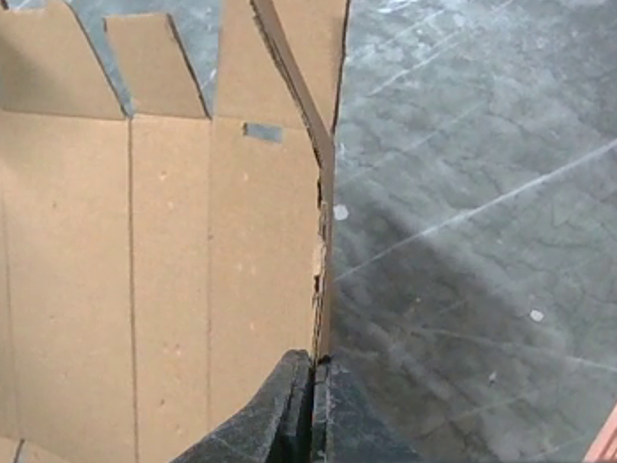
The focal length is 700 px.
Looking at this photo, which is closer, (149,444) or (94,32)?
(149,444)

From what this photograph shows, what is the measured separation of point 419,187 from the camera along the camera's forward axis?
0.961 feet

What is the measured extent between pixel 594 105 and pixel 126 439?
244 millimetres

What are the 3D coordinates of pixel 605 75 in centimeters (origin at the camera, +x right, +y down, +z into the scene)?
(11.4, -6.0, 26.5)

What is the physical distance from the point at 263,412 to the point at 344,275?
19.5 cm

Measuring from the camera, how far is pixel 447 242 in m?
0.280

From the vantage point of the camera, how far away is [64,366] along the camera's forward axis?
33.6 centimetres

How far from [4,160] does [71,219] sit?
0.052 m

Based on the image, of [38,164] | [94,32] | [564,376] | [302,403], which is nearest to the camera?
[302,403]

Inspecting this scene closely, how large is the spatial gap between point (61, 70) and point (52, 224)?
7.1 cm

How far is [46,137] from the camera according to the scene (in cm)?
32.1

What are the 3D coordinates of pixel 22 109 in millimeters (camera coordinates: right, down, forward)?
(-130, -55, 327)

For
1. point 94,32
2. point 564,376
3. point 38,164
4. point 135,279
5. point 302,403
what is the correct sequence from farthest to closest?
point 94,32
point 38,164
point 135,279
point 564,376
point 302,403

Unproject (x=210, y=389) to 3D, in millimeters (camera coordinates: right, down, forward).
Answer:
(-38, 62, 271)

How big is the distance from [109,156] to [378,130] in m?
0.116

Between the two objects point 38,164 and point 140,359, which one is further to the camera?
point 38,164

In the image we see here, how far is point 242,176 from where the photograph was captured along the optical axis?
230 millimetres

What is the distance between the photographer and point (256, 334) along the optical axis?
235mm

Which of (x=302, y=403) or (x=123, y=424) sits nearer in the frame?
(x=302, y=403)

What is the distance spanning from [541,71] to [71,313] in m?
0.232

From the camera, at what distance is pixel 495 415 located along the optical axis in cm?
25.0

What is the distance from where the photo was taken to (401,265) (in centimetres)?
28.7

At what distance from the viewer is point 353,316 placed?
0.956ft
